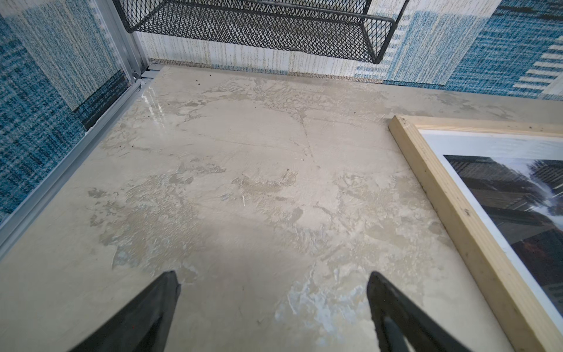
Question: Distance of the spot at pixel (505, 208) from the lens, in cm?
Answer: It's roughly 22.4 cm from the lens.

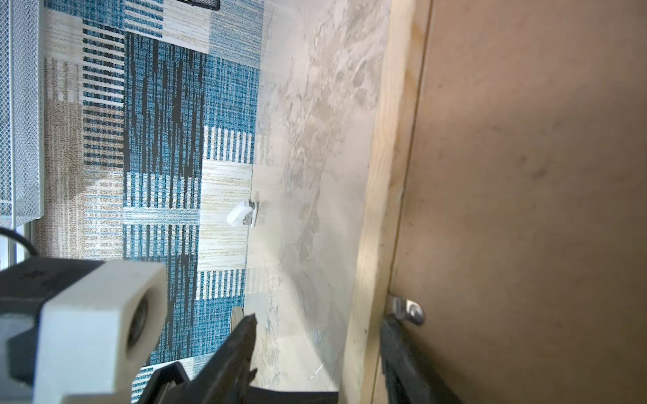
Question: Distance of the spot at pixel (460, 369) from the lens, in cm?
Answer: It's roughly 7.4 cm from the lens.

